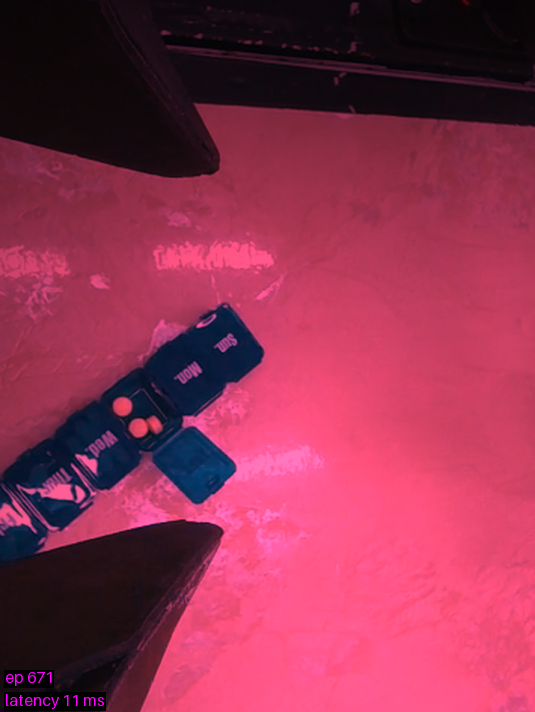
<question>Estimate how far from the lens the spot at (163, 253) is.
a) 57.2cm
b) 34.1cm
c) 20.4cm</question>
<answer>b</answer>
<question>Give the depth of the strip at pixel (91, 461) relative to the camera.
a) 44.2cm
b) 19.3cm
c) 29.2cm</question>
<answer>c</answer>
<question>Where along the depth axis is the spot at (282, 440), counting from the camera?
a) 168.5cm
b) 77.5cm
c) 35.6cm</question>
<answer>c</answer>
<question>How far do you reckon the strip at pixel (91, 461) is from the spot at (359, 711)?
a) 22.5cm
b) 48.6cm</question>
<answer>a</answer>
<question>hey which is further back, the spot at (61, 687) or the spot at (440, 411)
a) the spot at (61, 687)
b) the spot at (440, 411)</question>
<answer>b</answer>
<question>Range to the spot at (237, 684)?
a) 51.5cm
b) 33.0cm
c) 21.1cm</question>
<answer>b</answer>
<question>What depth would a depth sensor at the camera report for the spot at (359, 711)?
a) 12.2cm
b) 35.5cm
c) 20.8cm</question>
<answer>b</answer>
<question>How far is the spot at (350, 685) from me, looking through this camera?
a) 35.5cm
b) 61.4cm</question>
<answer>a</answer>
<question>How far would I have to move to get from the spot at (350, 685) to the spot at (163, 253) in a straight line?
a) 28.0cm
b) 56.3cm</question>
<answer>a</answer>
